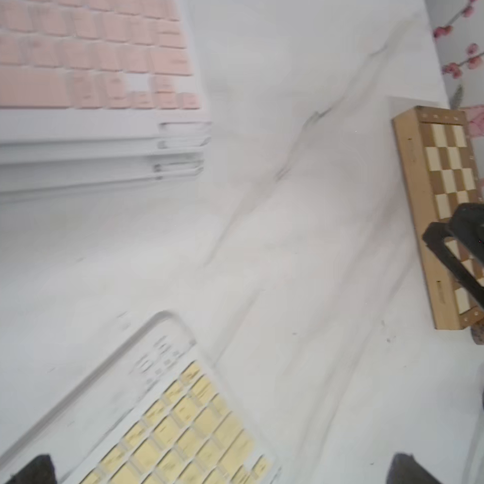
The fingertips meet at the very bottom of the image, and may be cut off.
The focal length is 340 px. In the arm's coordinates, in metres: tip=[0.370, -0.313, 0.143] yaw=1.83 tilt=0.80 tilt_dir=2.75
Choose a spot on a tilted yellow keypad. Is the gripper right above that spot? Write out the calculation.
Tilted yellow keypad: pixel (162, 460)
Where the gripper would land: (110, 400)
Error right in the image: about 0.034 m
Error up in the image: about -0.038 m
Image right, in the arm's axes = (cos(yaw), sin(yaw)) = (cos(1.83), sin(1.83)) = (-0.256, 0.967)
Image up, in the arm's axes = (-sin(yaw), cos(yaw)) = (-0.967, -0.256)
Move = error right * image right + error up * image up = 0.034 * (-0.256, 0.967) + (-0.038) * (-0.967, -0.256) = (0.028, 0.043) m
New position = tip + move = (0.370, -0.313) + (0.028, 0.043) = (0.398, -0.270) m
Distance to move = sqrt(0.028^2 + 0.043^2) = 0.051 m
Lined up (within 0.02 m)? 0.051 >= 0.02, so no
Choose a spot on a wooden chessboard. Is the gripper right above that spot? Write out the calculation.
Wooden chessboard: pixel (439, 161)
Where the gripper would land: (110, 400)
Error right in the image: about 0.351 m
Error up in the image: about 0.219 m
Image right, in the arm's axes = (cos(yaw), sin(yaw)) = (cos(1.83), sin(1.83)) = (-0.256, 0.967)
Image up, in the arm's axes = (-sin(yaw), cos(yaw)) = (-0.967, -0.256)
Move = error right * image right + error up * image up = 0.351 * (-0.256, 0.967) + 0.219 * (-0.967, -0.256) = (-0.302, 0.283) m
New position = tip + move = (0.370, -0.313) + (-0.302, 0.283) = (0.068, -0.030) m
Distance to move = sqrt((-0.302)^2 + 0.283^2) = 0.414 m
Lined up (within 0.02 m)? 0.414 >= 0.02, so no
